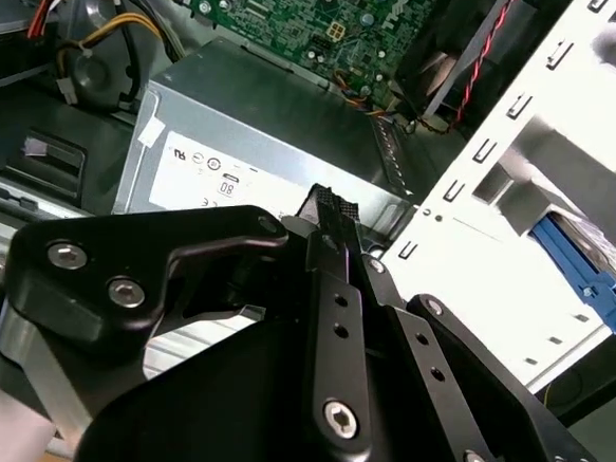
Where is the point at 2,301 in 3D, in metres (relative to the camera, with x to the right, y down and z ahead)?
(-0.054, 0.012, 0.072)

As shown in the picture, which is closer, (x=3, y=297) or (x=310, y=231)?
(x=3, y=297)

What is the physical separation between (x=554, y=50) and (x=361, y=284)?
12.4 centimetres

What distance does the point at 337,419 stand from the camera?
6.3 cm

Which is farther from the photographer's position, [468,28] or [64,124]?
[64,124]

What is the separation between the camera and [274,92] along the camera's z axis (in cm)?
26.1

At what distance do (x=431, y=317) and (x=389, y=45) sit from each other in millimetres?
249

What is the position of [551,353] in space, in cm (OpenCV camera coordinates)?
(28.6, 14.4, 49.1)

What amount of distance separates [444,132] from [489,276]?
0.895 feet

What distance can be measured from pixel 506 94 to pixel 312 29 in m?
0.175

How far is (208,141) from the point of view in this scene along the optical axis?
200 millimetres

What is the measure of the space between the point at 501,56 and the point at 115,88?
0.287m

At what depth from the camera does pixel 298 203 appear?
0.711 ft

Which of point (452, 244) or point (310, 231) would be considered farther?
point (452, 244)

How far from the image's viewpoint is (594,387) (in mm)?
1700

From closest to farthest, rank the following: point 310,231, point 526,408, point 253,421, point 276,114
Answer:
point 253,421
point 526,408
point 310,231
point 276,114

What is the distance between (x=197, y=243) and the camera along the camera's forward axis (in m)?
0.092

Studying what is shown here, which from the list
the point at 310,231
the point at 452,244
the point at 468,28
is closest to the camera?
the point at 310,231

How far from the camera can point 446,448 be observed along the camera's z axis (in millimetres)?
66

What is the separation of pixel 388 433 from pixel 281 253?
0.053m

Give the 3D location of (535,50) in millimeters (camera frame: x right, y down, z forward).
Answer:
(88, -70, 163)

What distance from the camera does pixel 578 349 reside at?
19.08 inches

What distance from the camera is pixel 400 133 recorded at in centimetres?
31.4
